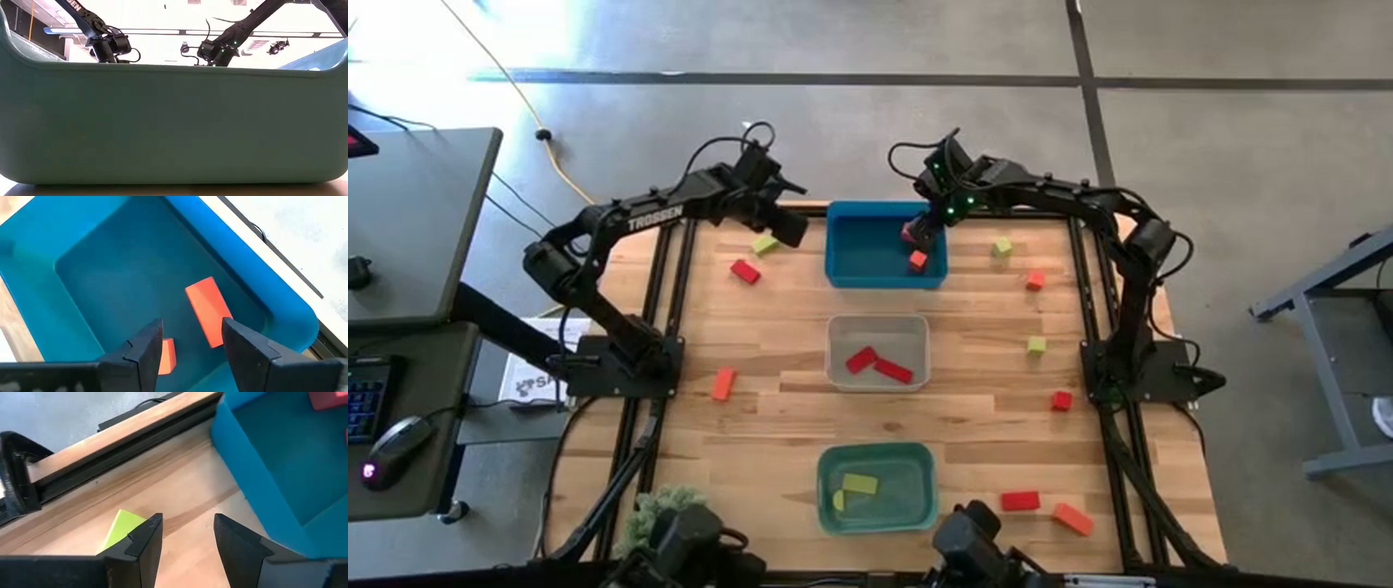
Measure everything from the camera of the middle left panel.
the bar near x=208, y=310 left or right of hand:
right
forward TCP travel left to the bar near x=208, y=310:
2.1 inches
